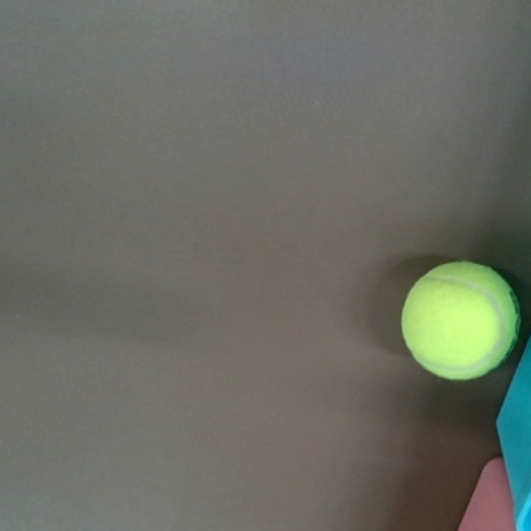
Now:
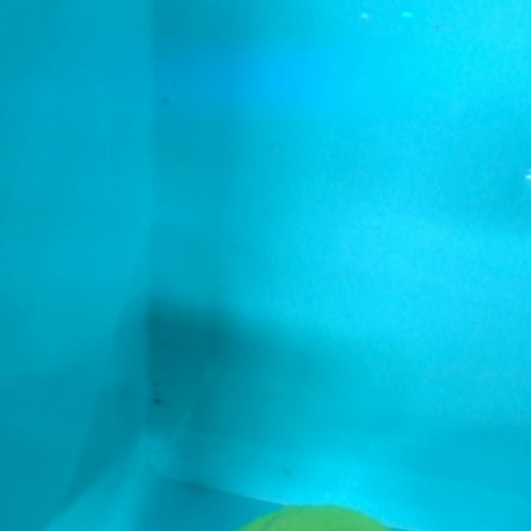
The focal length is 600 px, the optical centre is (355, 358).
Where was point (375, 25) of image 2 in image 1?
out of view
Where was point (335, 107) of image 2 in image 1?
out of view
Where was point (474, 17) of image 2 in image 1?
out of view
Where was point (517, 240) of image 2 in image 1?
out of view
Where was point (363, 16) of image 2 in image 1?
out of view
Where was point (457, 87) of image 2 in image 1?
out of view
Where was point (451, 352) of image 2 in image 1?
out of view
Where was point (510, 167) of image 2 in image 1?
out of view
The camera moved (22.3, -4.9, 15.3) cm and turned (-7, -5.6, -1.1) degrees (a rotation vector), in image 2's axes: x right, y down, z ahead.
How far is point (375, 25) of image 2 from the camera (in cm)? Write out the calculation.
Match in image 1: out of view, so can't triangulate
Depth: about 15.5 cm
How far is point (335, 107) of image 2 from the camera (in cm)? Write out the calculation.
Match in image 1: out of view, so can't triangulate
Depth: about 16.7 cm
